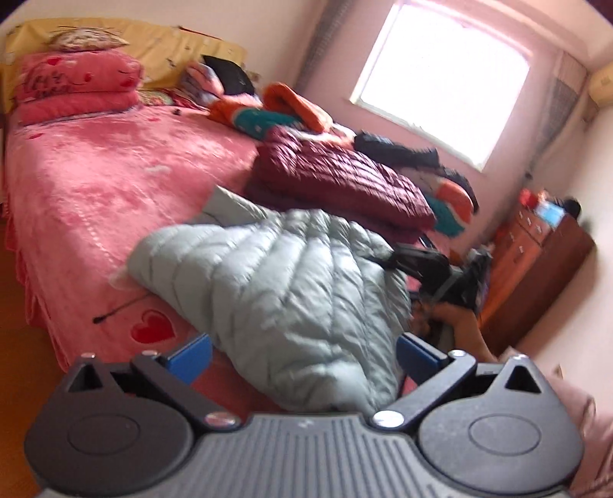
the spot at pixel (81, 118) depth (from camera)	0.81 metres
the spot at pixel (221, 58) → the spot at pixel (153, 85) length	0.61 metres
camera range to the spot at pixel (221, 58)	1.63 metres
